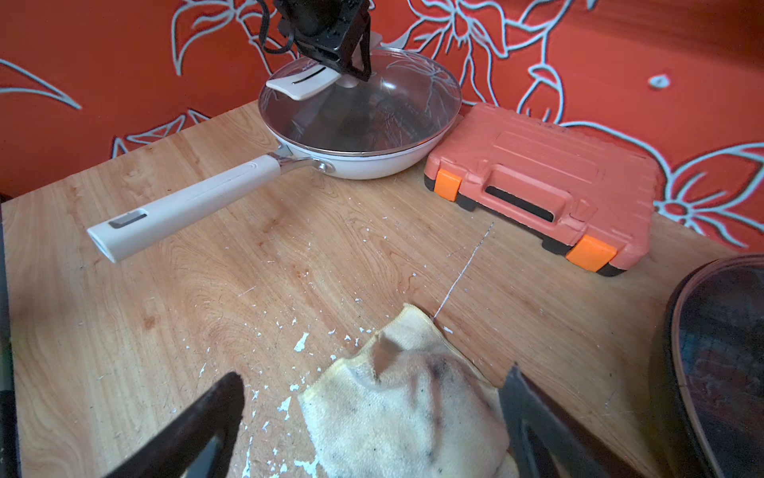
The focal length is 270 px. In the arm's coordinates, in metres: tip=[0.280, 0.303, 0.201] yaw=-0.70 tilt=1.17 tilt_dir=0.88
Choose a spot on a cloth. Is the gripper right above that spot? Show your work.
Cloth: pixel (397, 417)
Going straight down, the gripper lands at: (374, 438)
Offset right in the picture ≈ 0.019 m
Offset up in the picture ≈ 0.015 m
Picture right, in the arm's axes = (cos(yaw), sin(yaw)) = (cos(-0.70), sin(-0.70)) = (0.765, -0.644)
Picture up, in the arm's axes = (-sin(yaw), cos(yaw)) = (0.644, 0.765)
Move = offset right · picture right + offset up · picture up = 0.019 · (0.765, -0.644) + 0.015 · (0.644, 0.765) = (0.024, -0.001) m
New position = tip + move = (0.280, 0.303) + (0.024, -0.001) = (0.304, 0.302) m
Length of the move = √(0.024² + (-0.001)²) = 0.024 m
Lined up (within 0.02 m)? 0.024 ≥ 0.02, so no
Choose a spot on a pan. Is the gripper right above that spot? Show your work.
Pan: pixel (363, 165)
Going straight down, the gripper lands at: (374, 438)
Offset right in the picture ≈ -0.018 m
Offset up in the picture ≈ 0.265 m
Picture right, in the arm's axes = (cos(yaw), sin(yaw)) = (cos(-0.70), sin(-0.70)) = (0.765, -0.644)
Picture up, in the arm's axes = (-sin(yaw), cos(yaw)) = (0.644, 0.765)
Move = offset right · picture right + offset up · picture up = -0.018 · (0.765, -0.644) + 0.265 · (0.644, 0.765) = (0.157, 0.214) m
New position = tip + move = (0.280, 0.303) + (0.157, 0.214) = (0.437, 0.517) m
Length of the move = √(0.157² + 0.214²) = 0.265 m
Lined up (within 0.02 m)? 0.265 ≥ 0.02, so no
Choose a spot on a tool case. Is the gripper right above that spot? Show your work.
Tool case: pixel (537, 165)
Going straight down, the gripper lands at: (374, 438)
Offset right in the picture ≈ 0.219 m
Offset up in the picture ≈ 0.282 m
Picture right, in the arm's axes = (cos(yaw), sin(yaw)) = (cos(-0.70), sin(-0.70)) = (0.765, -0.644)
Picture up, in the arm's axes = (-sin(yaw), cos(yaw)) = (0.644, 0.765)
Move = offset right · picture right + offset up · picture up = 0.219 · (0.765, -0.644) + 0.282 · (0.644, 0.765) = (0.349, 0.075) m
New position = tip + move = (0.280, 0.303) + (0.349, 0.075) = (0.629, 0.378) m
Length of the move = √(0.349² + 0.075²) = 0.357 m
Lined up (within 0.02 m)? 0.357 ≥ 0.02, so no
